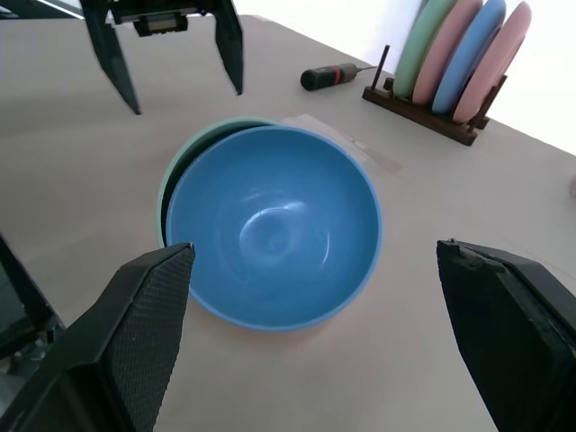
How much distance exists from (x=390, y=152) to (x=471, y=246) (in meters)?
0.43

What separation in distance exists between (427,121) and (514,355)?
23.21 inches

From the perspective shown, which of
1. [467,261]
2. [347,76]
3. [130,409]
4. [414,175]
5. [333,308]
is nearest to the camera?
[130,409]

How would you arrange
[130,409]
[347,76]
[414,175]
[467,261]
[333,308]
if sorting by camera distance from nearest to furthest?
[130,409] → [467,261] → [333,308] → [414,175] → [347,76]

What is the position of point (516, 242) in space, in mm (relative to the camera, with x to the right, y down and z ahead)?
(261, 30, 395)

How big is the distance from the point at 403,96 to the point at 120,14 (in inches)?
19.85

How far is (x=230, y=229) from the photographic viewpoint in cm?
25.7

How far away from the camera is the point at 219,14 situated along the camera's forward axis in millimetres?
254

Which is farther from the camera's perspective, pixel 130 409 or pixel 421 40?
pixel 421 40

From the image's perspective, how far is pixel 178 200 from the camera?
233 mm

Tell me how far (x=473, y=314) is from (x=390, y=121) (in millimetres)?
550

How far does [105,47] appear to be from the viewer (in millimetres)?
242

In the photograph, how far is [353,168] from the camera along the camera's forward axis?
25.0 cm

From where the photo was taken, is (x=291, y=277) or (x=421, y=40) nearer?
(x=291, y=277)

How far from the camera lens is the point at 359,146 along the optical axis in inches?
19.53

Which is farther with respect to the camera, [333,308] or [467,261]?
[333,308]

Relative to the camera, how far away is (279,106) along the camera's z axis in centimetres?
54.2

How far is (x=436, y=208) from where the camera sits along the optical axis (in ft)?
1.36

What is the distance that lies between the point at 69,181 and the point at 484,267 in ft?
1.19

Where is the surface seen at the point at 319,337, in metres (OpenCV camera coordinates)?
(0.026, 0.088, 0.256)

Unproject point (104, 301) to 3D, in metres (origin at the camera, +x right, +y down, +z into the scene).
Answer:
(-0.034, 0.016, 0.068)

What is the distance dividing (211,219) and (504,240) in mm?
330

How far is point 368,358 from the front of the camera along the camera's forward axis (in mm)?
251
